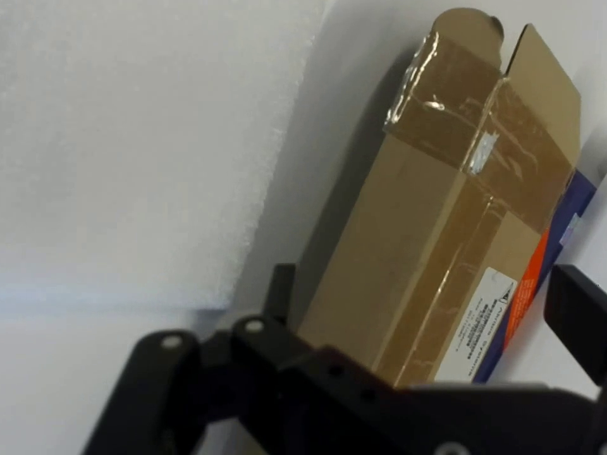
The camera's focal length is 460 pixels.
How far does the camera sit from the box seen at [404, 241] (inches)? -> 9.0 in
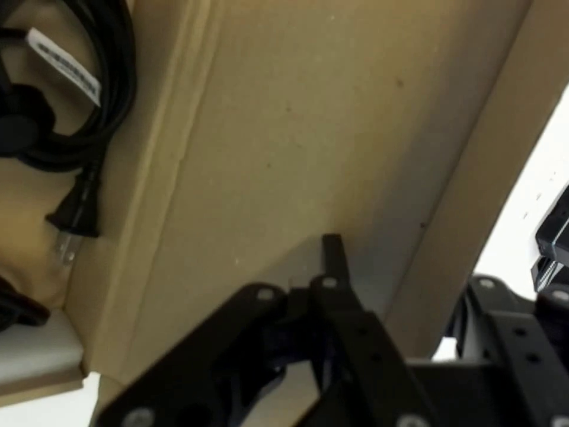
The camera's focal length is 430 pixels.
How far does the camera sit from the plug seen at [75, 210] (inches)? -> 8.2 in
